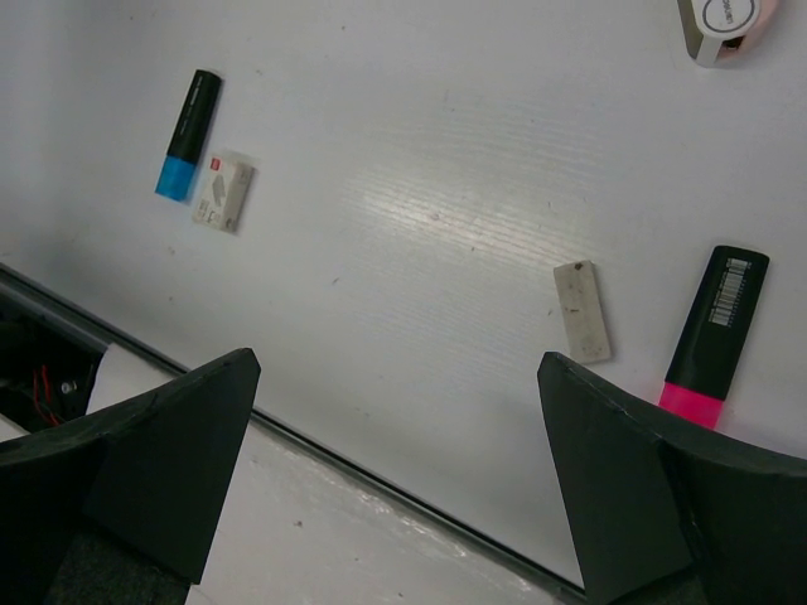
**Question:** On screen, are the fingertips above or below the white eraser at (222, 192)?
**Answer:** below

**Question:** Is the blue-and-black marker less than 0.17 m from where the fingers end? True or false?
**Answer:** false

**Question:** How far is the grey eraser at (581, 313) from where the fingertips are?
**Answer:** about 0.149 m

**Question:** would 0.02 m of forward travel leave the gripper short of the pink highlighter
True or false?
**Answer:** true

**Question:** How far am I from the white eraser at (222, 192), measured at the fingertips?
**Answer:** about 0.276 m

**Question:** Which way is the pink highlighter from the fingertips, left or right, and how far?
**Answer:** 0.149 m right

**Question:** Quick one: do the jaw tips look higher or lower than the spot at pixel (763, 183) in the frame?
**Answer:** lower

